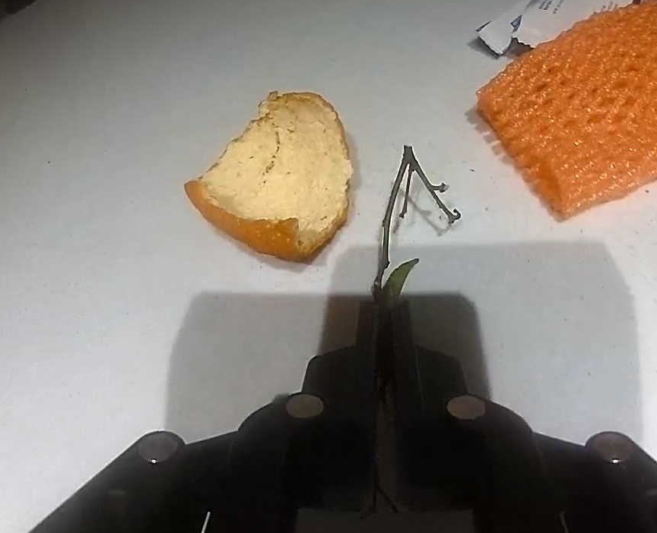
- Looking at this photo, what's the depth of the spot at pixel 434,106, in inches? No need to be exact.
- It's about 7 in away.
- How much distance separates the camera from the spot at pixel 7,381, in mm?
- Roughly 156 mm.
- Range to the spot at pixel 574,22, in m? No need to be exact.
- The depth is 0.17 m.
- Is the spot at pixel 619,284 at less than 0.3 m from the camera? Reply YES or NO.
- YES
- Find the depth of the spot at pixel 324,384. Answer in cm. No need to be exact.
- 10 cm or so.
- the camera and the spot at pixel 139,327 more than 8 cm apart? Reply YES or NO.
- YES
